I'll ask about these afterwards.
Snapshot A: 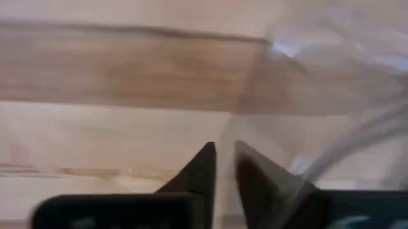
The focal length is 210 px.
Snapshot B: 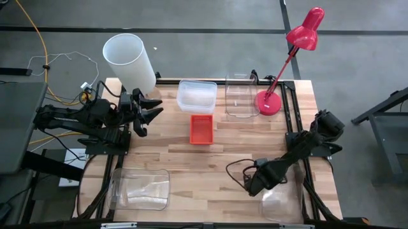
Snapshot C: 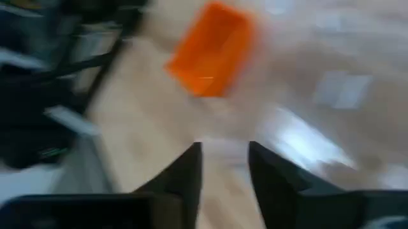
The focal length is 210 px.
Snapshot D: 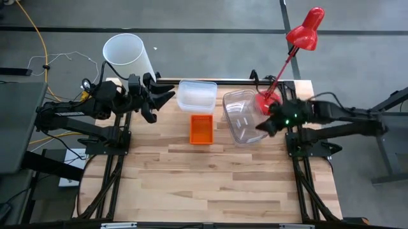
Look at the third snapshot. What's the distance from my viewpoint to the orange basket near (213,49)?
about 41.6 cm
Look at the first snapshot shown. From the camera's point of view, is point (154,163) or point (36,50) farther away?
point (154,163)
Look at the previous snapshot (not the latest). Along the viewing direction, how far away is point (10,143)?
about 71.9 cm
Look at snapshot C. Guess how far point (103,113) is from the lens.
about 63.7 cm
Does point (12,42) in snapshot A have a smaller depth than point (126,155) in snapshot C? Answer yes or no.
yes
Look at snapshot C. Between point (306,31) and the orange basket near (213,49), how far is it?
about 17.0 cm
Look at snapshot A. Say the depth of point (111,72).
about 10.0 cm
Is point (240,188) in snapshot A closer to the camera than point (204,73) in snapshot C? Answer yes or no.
yes
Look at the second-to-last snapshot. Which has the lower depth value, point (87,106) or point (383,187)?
point (383,187)
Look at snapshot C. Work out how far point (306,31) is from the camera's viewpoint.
about 32.6 cm
